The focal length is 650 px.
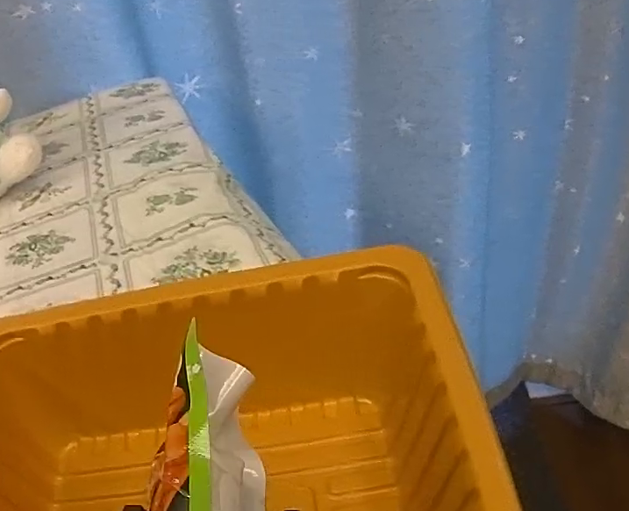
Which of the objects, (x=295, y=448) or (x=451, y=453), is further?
(x=295, y=448)

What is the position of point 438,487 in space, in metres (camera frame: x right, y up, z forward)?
(0.047, -0.082, 0.226)

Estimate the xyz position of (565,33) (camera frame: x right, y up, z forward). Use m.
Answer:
(0.319, 0.285, 0.757)

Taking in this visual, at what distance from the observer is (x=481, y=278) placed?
3.036ft

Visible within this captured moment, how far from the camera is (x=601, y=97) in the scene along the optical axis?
2.670ft

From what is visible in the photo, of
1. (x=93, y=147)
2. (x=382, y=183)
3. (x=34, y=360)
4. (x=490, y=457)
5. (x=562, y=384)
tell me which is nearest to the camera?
(x=490, y=457)

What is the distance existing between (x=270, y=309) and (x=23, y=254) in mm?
243

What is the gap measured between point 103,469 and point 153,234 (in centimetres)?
18.4

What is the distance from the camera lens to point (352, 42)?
74.1cm

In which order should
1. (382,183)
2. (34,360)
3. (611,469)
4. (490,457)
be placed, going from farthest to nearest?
(611,469) > (382,183) > (34,360) > (490,457)

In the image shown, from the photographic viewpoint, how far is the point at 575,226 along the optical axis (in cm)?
96.2

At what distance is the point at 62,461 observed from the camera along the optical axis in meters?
0.291

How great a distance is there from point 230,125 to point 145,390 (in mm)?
538

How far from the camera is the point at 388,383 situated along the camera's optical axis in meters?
0.293

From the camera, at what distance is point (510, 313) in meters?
1.037

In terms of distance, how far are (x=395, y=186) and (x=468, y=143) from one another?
114 millimetres

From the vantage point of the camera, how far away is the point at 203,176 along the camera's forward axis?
0.484 m

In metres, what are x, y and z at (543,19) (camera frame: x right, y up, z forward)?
(0.283, 0.292, 0.737)

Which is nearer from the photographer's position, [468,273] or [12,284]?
[12,284]

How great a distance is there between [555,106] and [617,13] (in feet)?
0.512

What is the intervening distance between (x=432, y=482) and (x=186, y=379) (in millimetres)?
125

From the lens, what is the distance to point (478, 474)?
7.78 inches

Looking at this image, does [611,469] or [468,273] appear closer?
[468,273]
